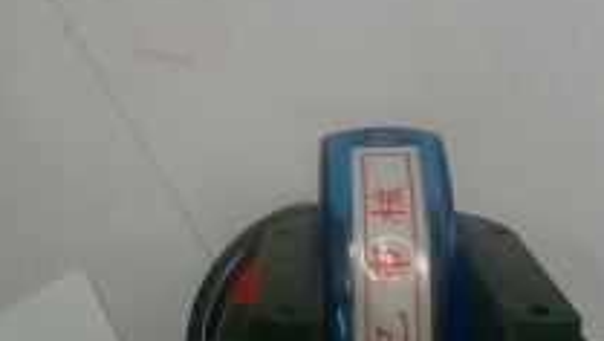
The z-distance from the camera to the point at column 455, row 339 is 8.6 cm.
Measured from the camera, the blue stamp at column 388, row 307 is 8.7 cm away.
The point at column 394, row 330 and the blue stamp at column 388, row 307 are 0.3 cm apart.
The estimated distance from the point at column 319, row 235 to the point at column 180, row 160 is 8.4 cm.
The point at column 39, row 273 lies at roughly 16.2 cm from the camera.
